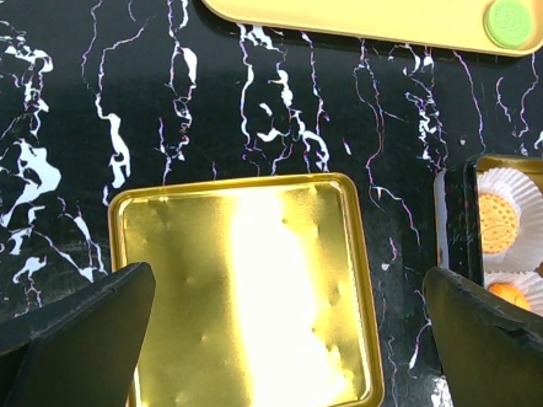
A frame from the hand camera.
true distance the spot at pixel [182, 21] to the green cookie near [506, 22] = 273 mm
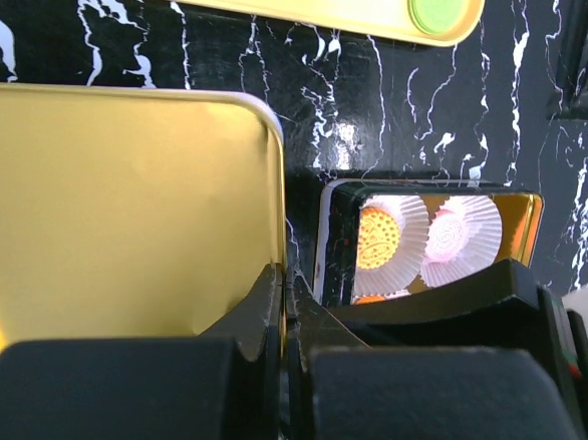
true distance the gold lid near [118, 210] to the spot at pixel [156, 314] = 46 mm
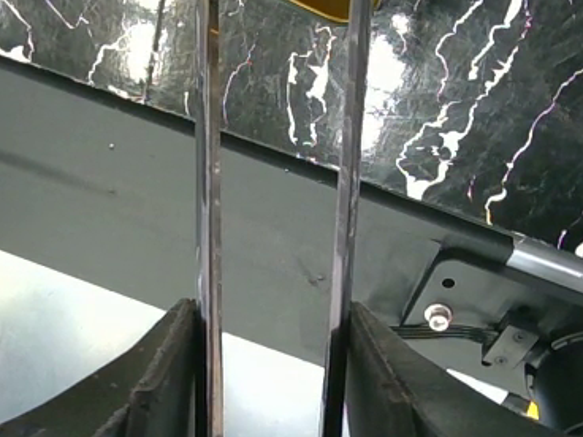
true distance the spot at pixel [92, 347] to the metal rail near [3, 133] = 152 mm
